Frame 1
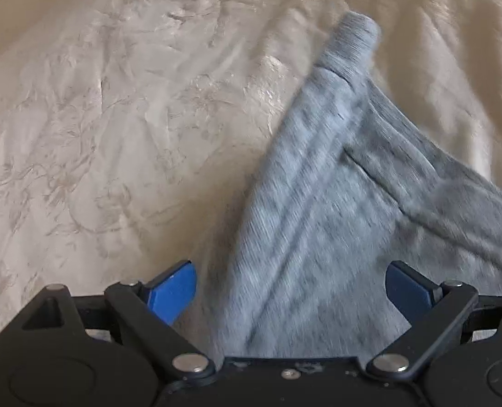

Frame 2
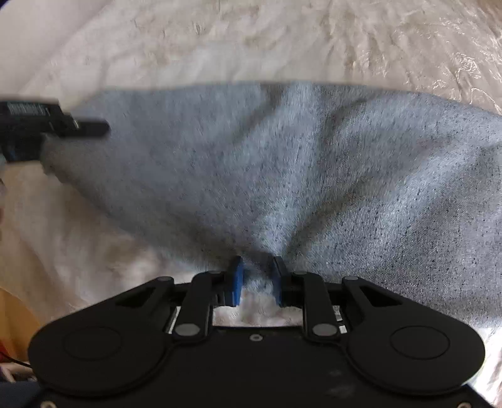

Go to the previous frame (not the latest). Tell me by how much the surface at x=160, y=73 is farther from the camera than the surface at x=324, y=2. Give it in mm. 66 millimetres
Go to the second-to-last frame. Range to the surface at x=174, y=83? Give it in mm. 363 millimetres
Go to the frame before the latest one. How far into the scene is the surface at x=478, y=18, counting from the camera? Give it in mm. 218 millimetres
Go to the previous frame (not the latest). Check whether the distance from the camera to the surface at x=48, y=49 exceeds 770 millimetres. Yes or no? no
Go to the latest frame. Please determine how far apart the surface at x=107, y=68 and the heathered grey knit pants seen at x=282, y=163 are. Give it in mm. 322 millimetres
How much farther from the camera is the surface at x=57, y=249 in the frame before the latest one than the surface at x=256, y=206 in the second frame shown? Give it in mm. 170 millimetres
